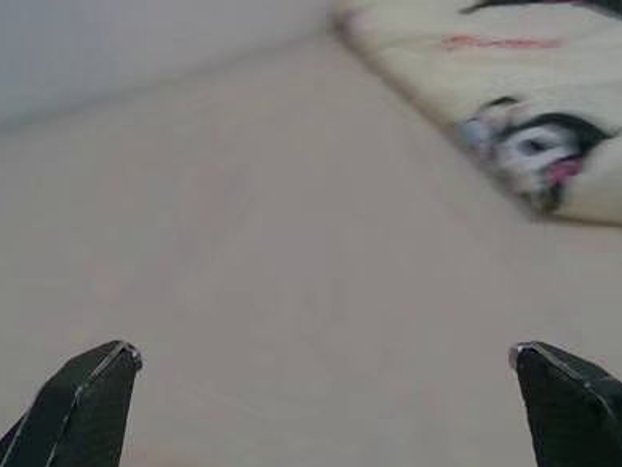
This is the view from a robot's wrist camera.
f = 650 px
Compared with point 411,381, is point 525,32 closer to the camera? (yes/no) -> No
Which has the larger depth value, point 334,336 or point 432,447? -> Point 334,336 is more distant.
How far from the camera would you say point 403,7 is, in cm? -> The depth is 93.4 cm.
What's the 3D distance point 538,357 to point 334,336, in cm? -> Somewhere around 48.5 cm.
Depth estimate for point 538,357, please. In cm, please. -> I'd say 10.7 cm.
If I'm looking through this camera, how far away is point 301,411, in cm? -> About 53.2 cm from the camera.
